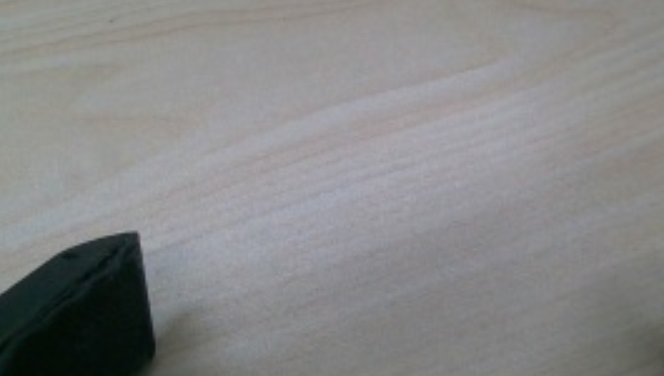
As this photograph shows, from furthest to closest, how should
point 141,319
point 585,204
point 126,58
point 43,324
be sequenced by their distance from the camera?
1. point 126,58
2. point 585,204
3. point 141,319
4. point 43,324

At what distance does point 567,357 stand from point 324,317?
0.044 m

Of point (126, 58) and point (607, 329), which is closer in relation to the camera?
point (607, 329)

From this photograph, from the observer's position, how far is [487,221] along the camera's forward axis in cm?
10.6

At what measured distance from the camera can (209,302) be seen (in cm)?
10.1

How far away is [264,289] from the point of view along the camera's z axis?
0.334 feet

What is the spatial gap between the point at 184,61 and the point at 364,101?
44mm

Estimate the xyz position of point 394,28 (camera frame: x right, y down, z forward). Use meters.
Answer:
(0.015, -0.038, 0.134)

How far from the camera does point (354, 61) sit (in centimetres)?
12.9

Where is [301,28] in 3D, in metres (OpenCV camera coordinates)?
(-0.007, -0.038, 0.135)

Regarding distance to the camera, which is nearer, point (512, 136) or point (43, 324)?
point (43, 324)

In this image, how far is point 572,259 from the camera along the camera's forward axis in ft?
0.332

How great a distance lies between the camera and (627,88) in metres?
0.121

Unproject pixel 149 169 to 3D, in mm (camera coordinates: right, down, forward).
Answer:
(-38, -4, 117)

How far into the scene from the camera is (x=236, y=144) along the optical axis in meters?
0.119

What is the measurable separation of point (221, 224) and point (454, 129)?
2.10 inches

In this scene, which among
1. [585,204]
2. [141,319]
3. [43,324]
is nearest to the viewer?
[43,324]

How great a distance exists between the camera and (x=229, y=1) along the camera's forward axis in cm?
14.1

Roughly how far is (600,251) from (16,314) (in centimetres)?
9.6

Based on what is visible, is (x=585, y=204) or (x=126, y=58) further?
(x=126, y=58)

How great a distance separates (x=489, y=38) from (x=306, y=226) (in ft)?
0.214

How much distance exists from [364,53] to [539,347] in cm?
7.6

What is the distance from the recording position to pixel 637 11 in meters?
0.133
